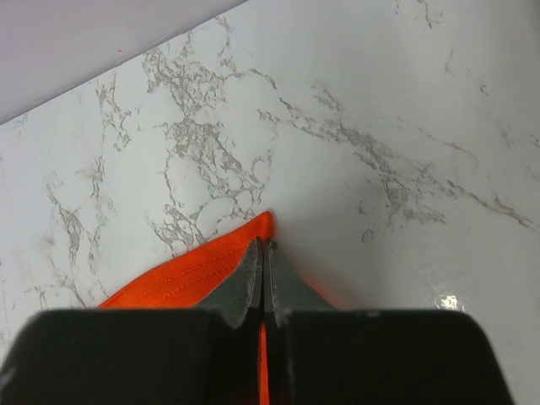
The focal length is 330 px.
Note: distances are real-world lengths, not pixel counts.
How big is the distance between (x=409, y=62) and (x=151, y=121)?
5.19 inches

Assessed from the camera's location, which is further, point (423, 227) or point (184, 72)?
point (184, 72)

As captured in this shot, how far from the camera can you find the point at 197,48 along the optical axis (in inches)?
6.77

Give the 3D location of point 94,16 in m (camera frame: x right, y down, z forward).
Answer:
(-0.083, -0.089, 0.155)

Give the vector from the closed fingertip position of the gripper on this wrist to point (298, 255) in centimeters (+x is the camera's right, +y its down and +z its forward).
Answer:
(1.5, 0.3, 0.1)

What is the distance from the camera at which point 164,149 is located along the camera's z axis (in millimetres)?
177

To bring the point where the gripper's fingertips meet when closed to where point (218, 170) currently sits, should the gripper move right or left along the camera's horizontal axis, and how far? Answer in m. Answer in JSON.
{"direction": "left", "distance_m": 0.023}

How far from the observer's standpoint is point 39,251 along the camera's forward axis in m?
0.208

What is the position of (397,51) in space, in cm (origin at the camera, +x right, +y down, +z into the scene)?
(5.5, -6.4, 13.8)

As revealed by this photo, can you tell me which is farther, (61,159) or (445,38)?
(61,159)

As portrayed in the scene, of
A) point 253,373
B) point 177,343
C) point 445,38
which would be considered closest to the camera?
point 177,343

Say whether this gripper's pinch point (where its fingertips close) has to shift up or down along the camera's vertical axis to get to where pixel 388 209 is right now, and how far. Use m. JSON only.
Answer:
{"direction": "up", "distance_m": 0.018}

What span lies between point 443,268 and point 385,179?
0.139 feet

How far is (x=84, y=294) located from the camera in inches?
7.64

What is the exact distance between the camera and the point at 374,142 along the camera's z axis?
0.140 metres

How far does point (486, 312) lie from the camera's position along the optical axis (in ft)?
0.408

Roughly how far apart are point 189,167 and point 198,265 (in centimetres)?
5.1

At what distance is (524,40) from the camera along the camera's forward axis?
12.3cm

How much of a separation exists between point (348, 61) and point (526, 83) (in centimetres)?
6.8

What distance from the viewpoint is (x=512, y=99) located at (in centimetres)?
12.4

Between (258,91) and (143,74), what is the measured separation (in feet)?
0.238

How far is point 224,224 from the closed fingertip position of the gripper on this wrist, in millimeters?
27

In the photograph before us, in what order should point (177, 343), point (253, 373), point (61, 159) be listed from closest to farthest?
point (177, 343), point (253, 373), point (61, 159)

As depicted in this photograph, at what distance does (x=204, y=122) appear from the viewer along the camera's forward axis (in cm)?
16.9

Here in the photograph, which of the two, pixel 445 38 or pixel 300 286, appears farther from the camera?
pixel 445 38

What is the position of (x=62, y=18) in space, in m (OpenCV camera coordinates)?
(-0.096, -0.086, 0.151)
